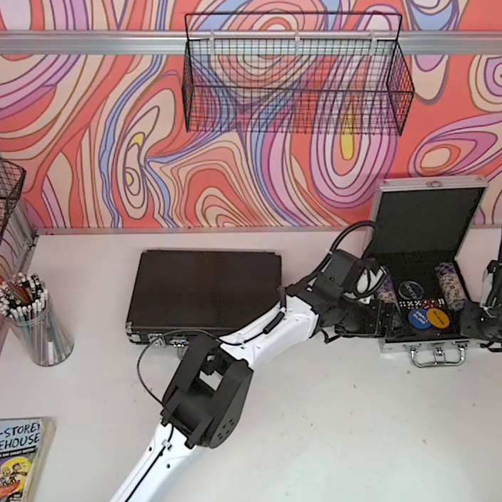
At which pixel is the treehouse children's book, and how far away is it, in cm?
(0, 480), 83.4 cm
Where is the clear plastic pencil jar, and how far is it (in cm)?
(21, 296), 91.1 cm
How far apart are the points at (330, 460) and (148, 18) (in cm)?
82.2
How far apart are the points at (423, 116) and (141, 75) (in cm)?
55.1
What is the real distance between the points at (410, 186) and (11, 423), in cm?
82.3
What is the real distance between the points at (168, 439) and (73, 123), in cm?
68.6
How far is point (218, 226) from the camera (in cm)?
125.9
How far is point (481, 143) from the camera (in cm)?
109.8
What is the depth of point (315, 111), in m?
1.041
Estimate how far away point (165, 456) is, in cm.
66.8
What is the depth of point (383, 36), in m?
0.898
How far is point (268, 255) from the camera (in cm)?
110.4
